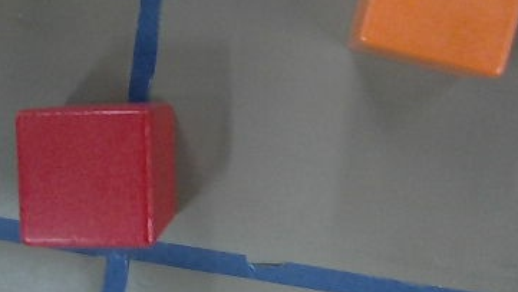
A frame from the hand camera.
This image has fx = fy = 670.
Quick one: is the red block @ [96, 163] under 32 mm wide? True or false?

False.

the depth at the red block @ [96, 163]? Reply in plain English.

Its depth is about 234 mm.

